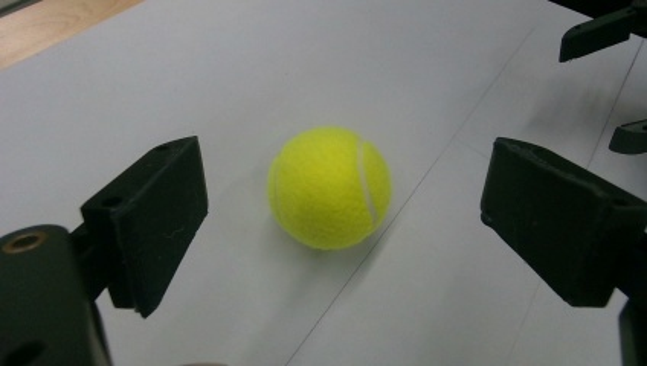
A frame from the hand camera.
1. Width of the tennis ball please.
Just about 6.2 cm.
